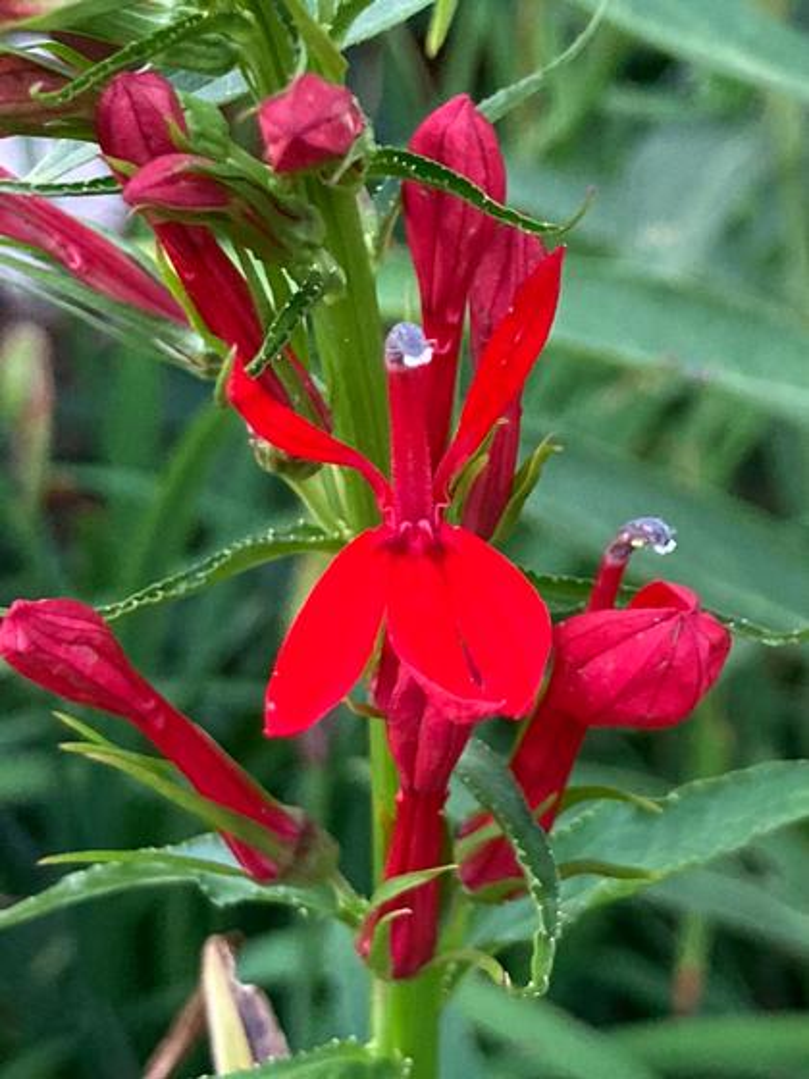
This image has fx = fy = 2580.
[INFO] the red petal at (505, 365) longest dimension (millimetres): 20
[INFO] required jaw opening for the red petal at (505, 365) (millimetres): 3
